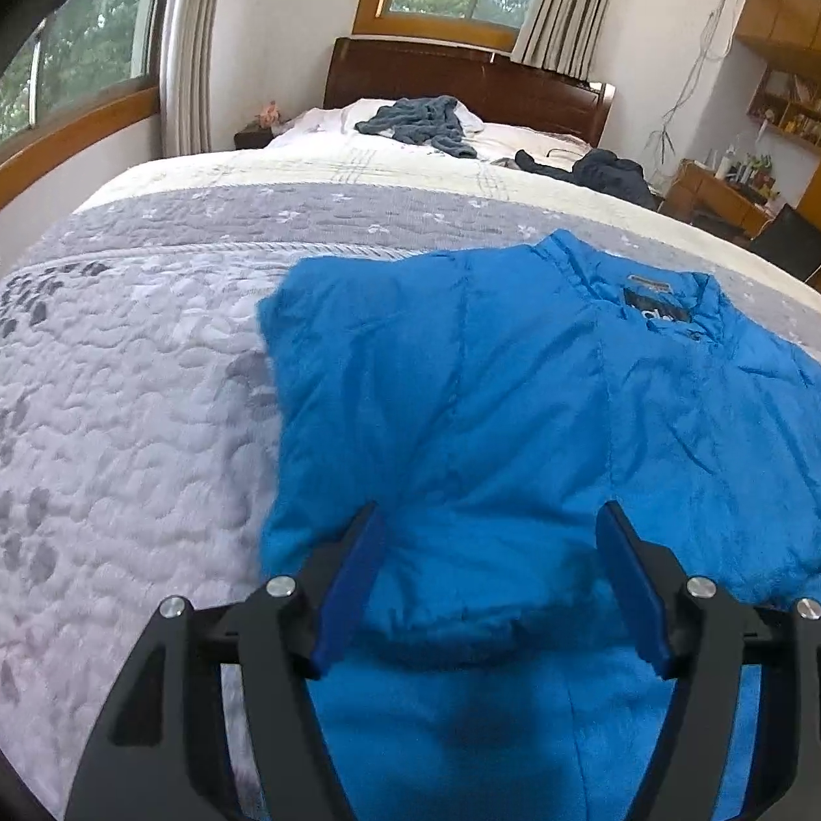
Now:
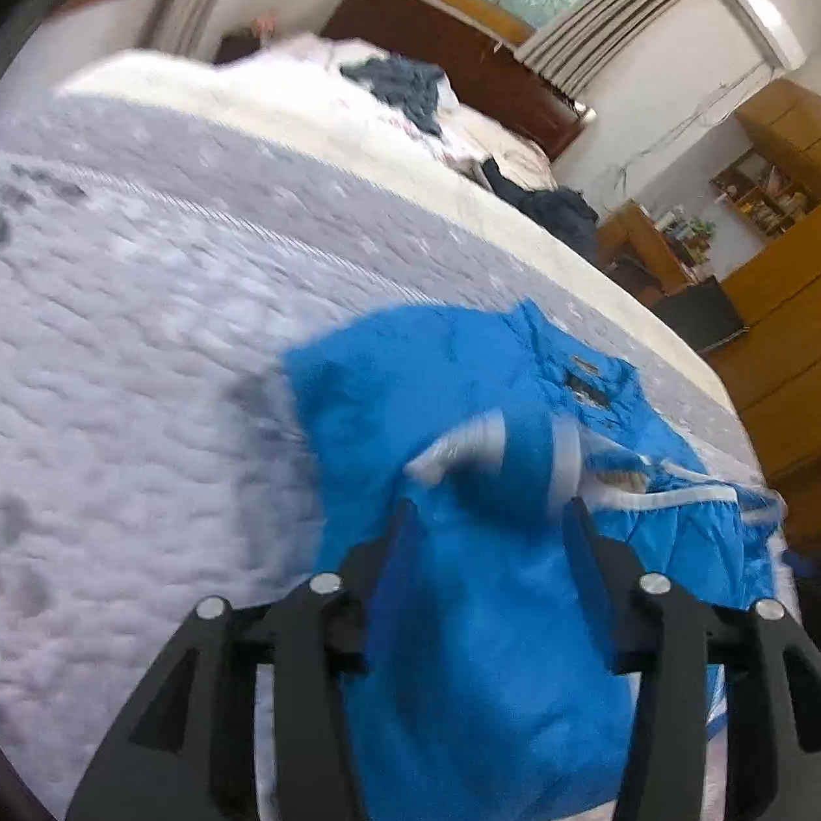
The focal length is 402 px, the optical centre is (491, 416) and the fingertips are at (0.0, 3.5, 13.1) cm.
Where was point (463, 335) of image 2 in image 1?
[479, 271]
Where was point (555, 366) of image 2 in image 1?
[607, 285]
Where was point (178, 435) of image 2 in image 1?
[179, 415]
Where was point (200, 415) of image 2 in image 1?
[200, 395]
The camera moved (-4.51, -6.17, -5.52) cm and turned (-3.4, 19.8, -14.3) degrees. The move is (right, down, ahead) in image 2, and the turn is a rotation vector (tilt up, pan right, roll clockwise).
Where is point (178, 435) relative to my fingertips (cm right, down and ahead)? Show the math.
Match in image 1: (179, 415)
Lens distortion: too large to triangulate
Depth by eye ≈ 14.9 cm
Right of the camera ≈ -15.0 cm
Down from the camera ≈ 0.9 cm
Offset = (right, down, depth) - fingertips = (-15.0, 0.9, 14.9) - (0.0, 3.5, 13.1) = (-15.0, -2.6, 1.8) cm
Would the fingertips close on that exact spot? no
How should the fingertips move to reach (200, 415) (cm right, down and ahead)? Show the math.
Match in image 1: (200, 395)
Lens distortion: too large to triangulate
Depth by eye ≈ 16.1 cm
Right of the camera ≈ -14.4 cm
Down from the camera ≈ 0.0 cm
Offset = (right, down, depth) - fingertips = (-14.4, 0.0, 16.1) - (0.0, 3.5, 13.1) = (-14.4, -3.5, 3.0) cm
Would the fingertips close on that exact spot? no
